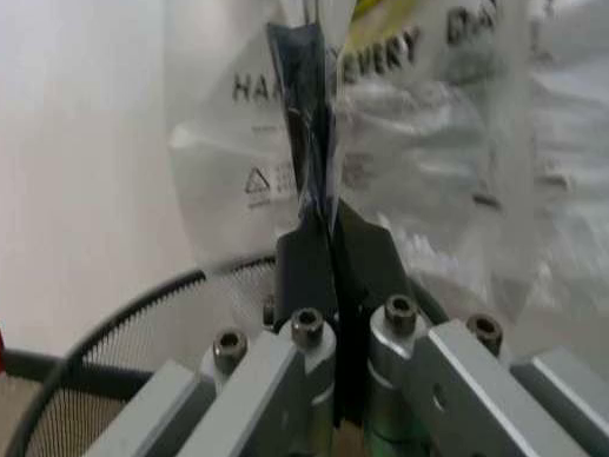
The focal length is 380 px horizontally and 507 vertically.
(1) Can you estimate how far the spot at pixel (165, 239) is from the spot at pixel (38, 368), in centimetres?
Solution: About 44.2 centimetres
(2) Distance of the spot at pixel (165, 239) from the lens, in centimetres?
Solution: About 54.2 centimetres
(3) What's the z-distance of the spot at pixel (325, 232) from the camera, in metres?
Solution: About 0.126 metres
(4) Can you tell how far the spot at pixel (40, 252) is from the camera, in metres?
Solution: About 0.657 metres
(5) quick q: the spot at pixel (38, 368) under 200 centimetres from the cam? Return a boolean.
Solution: True
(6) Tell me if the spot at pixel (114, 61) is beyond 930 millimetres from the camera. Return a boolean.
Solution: False
